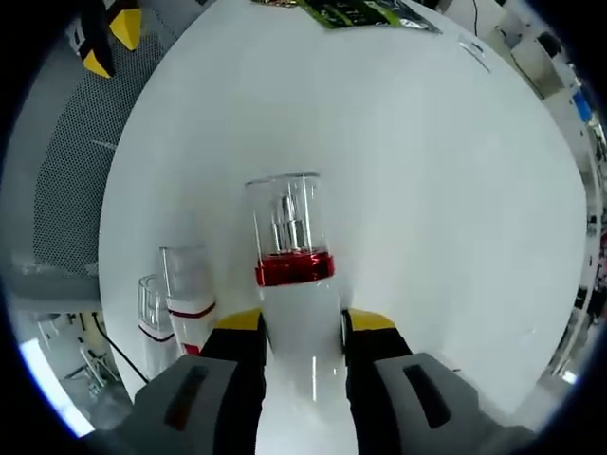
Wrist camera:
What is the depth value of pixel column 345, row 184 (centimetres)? around 11.8 centimetres
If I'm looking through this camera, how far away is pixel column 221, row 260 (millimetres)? around 121 millimetres
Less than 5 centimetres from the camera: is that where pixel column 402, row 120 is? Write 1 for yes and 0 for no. 0
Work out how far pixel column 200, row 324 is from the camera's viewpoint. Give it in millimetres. around 96 millimetres
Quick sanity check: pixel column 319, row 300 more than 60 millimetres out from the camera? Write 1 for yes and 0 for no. 1
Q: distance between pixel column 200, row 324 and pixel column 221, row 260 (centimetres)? around 4.5 centimetres
